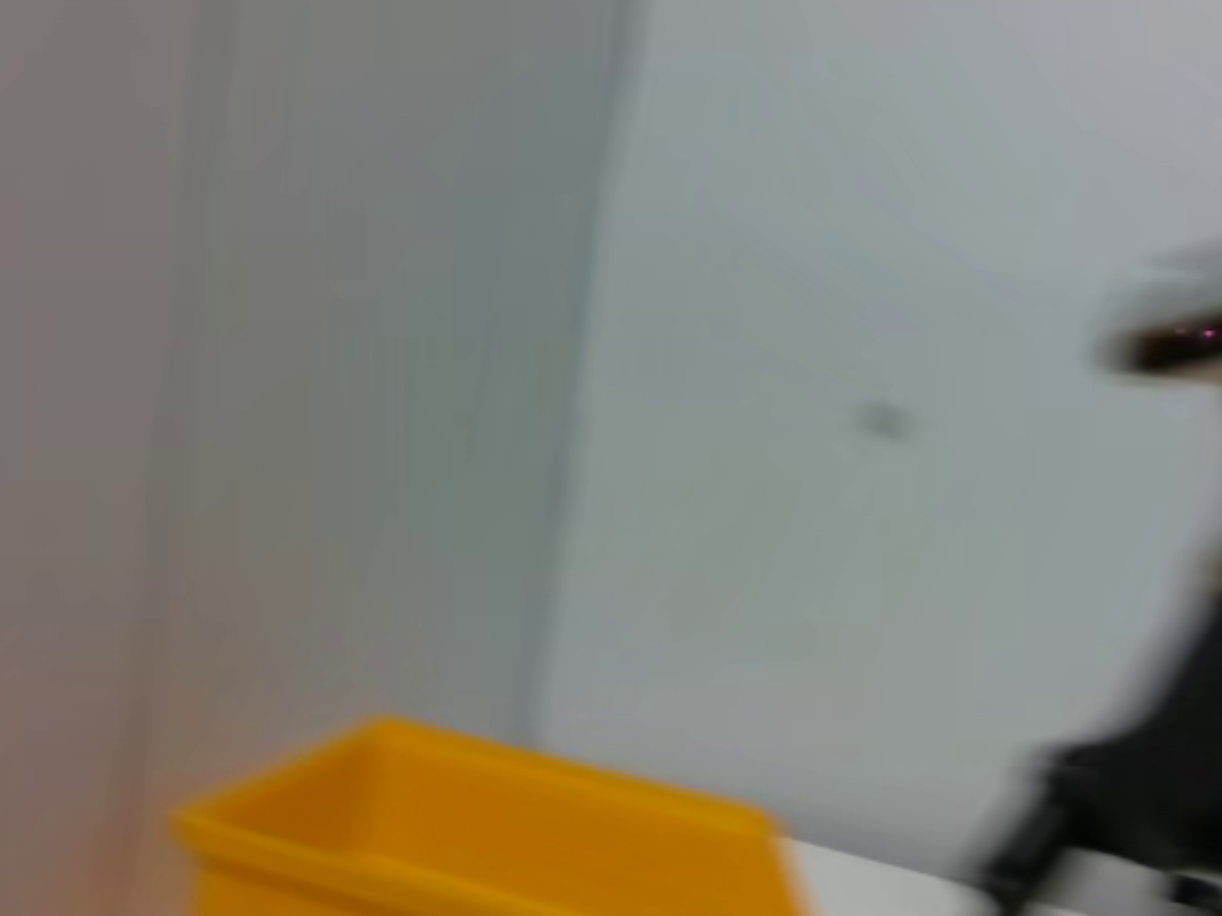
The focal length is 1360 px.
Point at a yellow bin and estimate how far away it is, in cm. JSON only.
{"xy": [414, 852], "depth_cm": 58.8}
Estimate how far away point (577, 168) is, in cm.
82.1
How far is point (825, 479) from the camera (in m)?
0.836
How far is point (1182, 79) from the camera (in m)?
0.754
